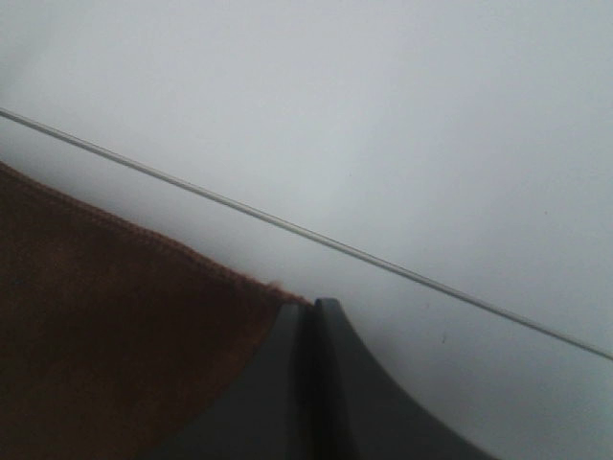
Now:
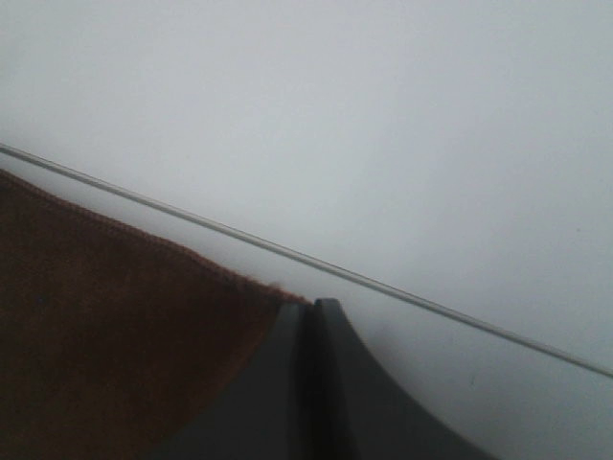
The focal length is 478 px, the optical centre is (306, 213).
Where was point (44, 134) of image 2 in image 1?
[65, 106]
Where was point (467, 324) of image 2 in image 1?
[448, 294]
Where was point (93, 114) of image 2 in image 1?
[111, 88]
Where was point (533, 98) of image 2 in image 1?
[522, 89]
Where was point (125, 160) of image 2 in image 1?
[142, 134]
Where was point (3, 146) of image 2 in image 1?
[27, 116]
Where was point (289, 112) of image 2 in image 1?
[295, 94]
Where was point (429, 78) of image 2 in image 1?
[427, 65]
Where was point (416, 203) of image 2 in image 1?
[409, 185]
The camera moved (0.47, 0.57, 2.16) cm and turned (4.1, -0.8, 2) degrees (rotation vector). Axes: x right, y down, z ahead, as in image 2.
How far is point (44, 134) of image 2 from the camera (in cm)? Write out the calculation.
Same point in image 1: (65, 106)
Lens distortion: small
Corrected for the turn = (65, 106) rotated by (-4.1, 0.8, -2) degrees = (73, 150)
Shift in x = 73 - 44 = 29 px
Pixels from centre = 73 - 306 = -233 px
Depth = (focal length * move right - pixels from centre * move ahead) / shift = (478 * 0.47 - (-233) * 2.16) / 29 = (224.66 - (-503.28)) / 29 = 727.94 / 29 = 25.1 cm
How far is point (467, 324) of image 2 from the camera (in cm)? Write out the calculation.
Same point in image 1: (448, 294)
Lens distortion: small
Corrected for the turn = (448, 294) rotated by (-4.1, 0.8, -2) degrees = (461, 325)
Shift in x = 461 - 467 = -6 px, too small to triangulate
Estimated depth ~ 19.2 cm
